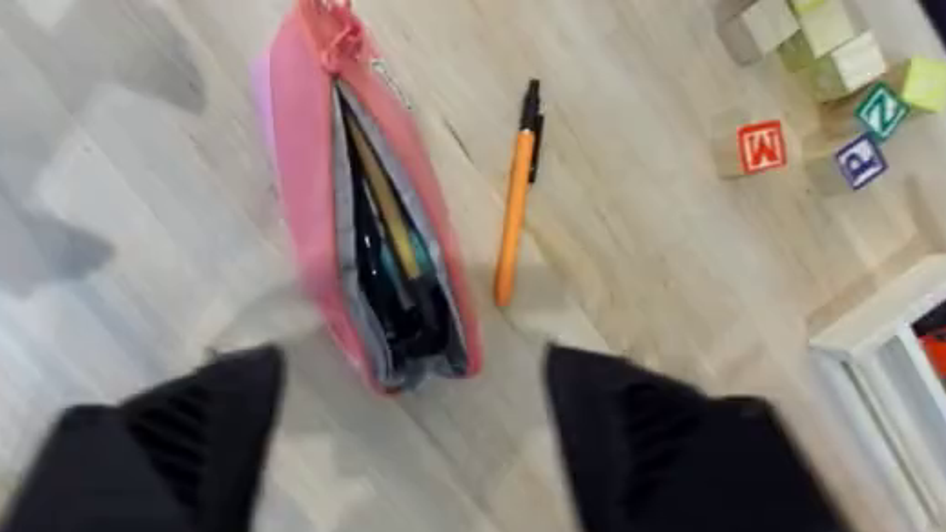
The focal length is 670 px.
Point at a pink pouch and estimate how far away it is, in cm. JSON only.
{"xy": [378, 257], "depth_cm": 39.7}
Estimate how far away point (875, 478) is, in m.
0.48
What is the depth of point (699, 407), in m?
0.15
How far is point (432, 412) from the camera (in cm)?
44.4
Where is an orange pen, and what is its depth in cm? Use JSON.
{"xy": [524, 166], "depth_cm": 42.6}
